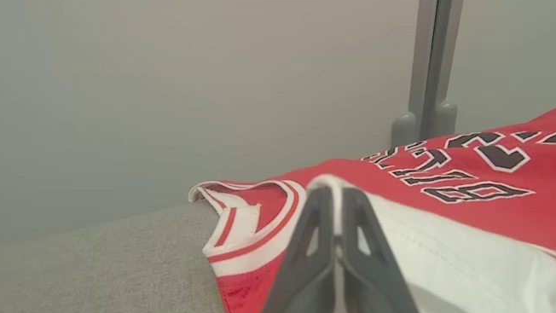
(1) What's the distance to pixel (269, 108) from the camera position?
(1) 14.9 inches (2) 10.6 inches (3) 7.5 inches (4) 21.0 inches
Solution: 4
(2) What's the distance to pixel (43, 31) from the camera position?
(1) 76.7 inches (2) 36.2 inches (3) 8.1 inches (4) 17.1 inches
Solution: 4
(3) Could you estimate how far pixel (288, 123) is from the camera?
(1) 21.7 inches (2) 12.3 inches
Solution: 1
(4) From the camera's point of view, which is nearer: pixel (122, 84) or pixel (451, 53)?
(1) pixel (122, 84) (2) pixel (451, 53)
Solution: 1
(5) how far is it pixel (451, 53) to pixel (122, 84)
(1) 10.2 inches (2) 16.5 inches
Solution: 2
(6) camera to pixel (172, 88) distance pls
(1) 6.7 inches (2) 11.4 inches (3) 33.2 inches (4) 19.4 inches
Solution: 4
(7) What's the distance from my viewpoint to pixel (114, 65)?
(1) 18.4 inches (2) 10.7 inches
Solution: 1
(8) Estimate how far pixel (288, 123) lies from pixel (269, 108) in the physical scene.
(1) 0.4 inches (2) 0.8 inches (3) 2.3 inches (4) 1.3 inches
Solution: 4
